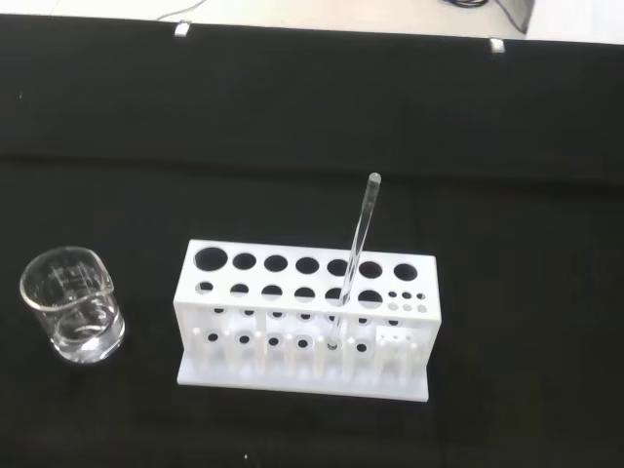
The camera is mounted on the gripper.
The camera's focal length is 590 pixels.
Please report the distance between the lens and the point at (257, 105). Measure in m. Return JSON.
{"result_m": 0.835}
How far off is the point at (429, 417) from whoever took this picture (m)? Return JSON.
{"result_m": 0.538}
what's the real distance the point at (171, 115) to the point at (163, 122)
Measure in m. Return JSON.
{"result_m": 0.017}
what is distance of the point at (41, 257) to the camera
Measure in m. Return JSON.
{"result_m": 0.521}
